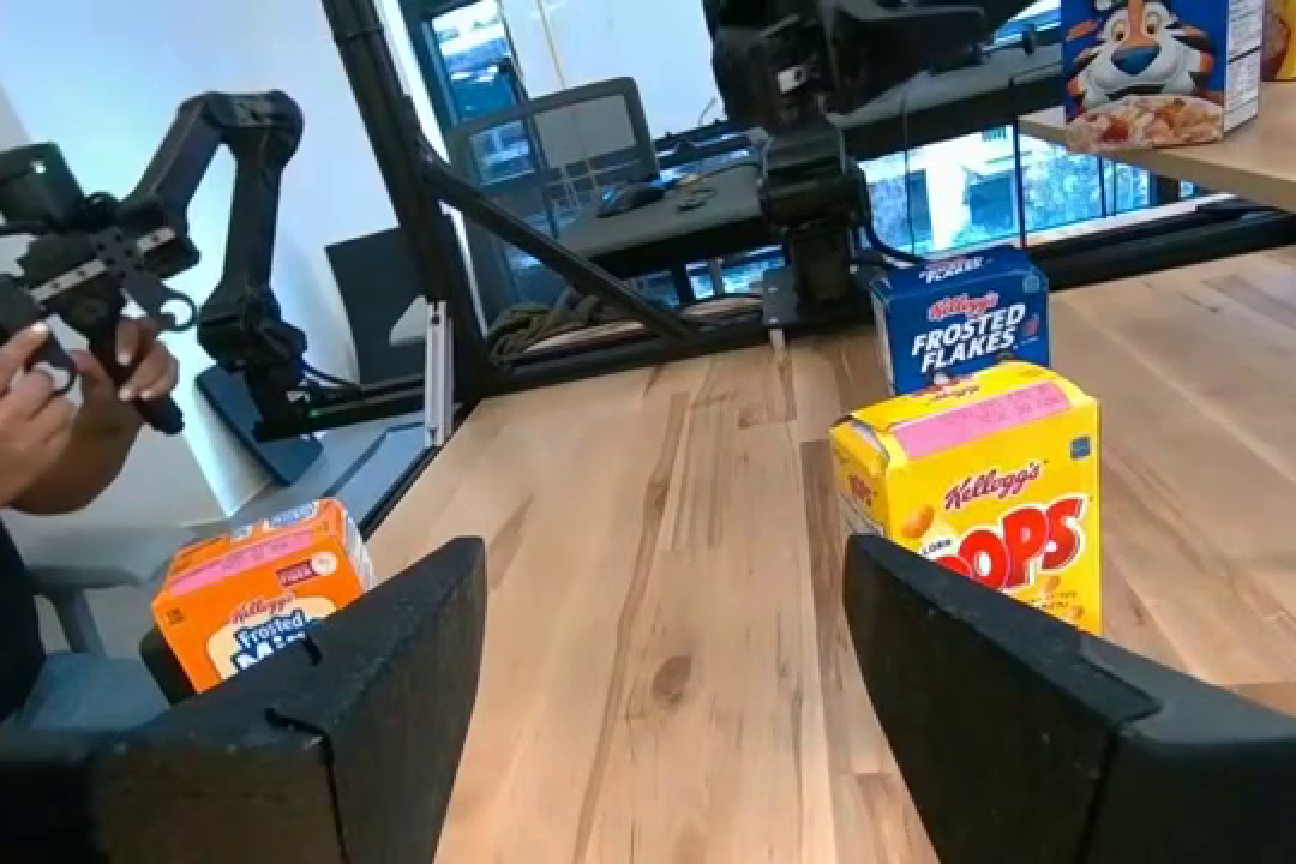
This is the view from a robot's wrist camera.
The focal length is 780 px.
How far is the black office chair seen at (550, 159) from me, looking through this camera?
roughly 186.9 cm
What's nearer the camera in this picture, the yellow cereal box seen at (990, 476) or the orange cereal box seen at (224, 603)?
the yellow cereal box
